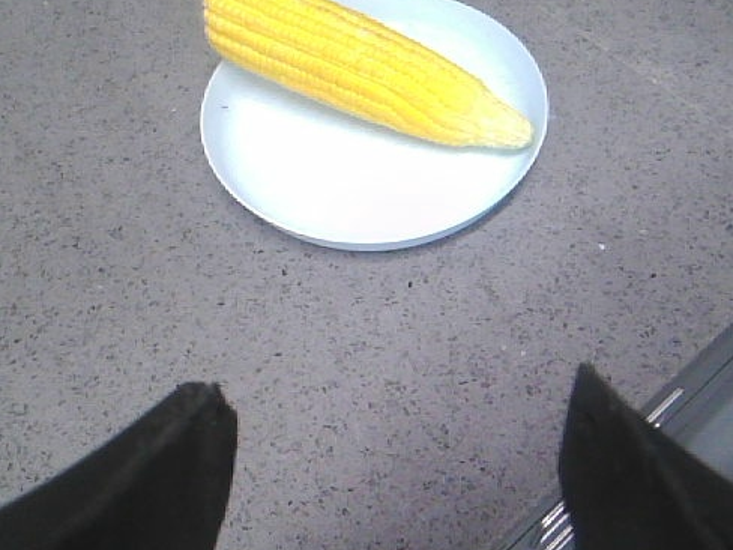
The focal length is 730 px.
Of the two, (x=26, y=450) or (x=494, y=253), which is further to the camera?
(x=494, y=253)

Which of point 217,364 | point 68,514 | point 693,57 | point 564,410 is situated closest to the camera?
point 68,514

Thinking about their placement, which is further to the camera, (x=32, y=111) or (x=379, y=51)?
(x=32, y=111)

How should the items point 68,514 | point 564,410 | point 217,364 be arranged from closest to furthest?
1. point 68,514
2. point 564,410
3. point 217,364

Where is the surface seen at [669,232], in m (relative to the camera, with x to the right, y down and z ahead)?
(0.148, -0.021, 0.356)

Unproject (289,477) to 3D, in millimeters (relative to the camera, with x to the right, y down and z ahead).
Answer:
(-32, 83, 305)

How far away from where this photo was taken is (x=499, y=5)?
1.502ft

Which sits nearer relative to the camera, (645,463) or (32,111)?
(645,463)

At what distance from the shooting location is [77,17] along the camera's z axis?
47.9 cm

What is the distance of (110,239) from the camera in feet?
1.239

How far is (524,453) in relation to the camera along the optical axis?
302mm

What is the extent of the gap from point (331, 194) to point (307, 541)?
169 mm

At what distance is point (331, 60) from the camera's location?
37.1cm

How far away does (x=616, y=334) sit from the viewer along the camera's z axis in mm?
328

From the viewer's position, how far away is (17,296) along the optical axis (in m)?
0.363

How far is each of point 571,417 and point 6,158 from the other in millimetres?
385

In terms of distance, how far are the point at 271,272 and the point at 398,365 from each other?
80 mm

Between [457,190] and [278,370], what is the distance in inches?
5.06

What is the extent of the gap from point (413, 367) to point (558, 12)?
0.840 feet

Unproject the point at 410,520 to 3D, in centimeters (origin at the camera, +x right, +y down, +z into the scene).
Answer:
(1.8, 9.7, 29.1)

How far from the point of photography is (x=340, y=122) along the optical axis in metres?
0.406

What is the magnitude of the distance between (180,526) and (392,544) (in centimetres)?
20.3

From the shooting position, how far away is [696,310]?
0.332 m
